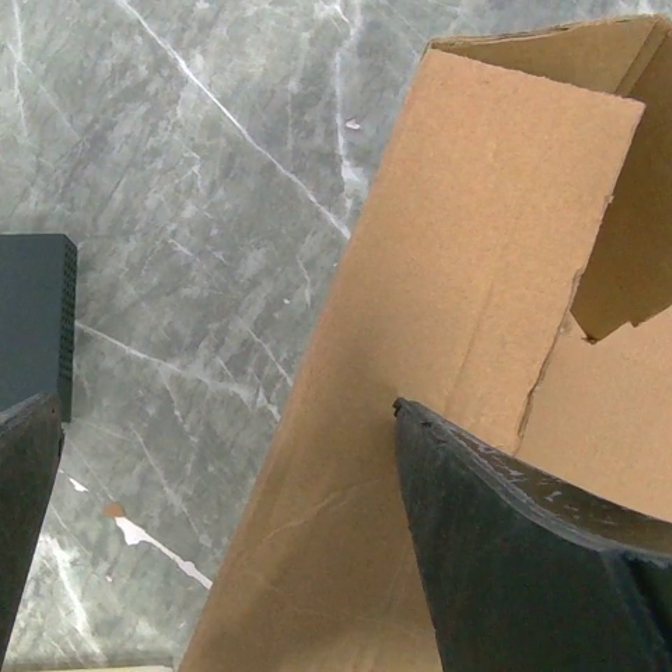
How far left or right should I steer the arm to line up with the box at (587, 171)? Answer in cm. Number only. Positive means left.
-9.4
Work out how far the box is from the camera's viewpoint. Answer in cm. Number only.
15.8
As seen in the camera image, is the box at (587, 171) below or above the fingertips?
above
